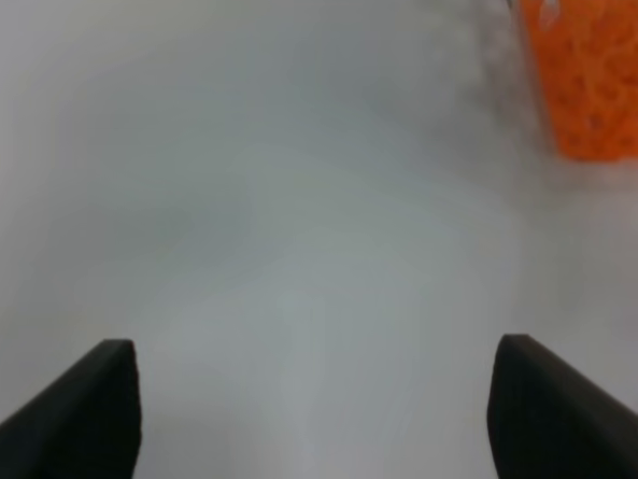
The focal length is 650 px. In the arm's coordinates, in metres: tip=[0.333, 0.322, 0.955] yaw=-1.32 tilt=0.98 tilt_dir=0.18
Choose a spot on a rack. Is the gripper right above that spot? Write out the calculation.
Rack: at (589, 70)
Spot straight below the gripper: below the image
Error right in the image ≈ 0.191 m
Error up in the image ≈ 0.255 m
Image right, in the arm's axes = (cos(yaw), sin(yaw)) = (cos(-1.32), sin(-1.32)) = (0.248, -0.969)
Image up, in the arm's axes = (-sin(yaw), cos(yaw)) = (0.969, 0.248)
Move = error right × image right + error up × image up = 0.191 × (0.248, -0.969) + 0.255 × (0.969, 0.248) = (0.294, -0.122) m
New position = tip + move = (0.333, 0.322) + (0.294, -0.122) = (0.627, 0.200) m
Length of the move = √(0.294² + (-0.122)²) = 0.318 m
Lined up (within 0.02 m)? 0.318 ≥ 0.02, so no
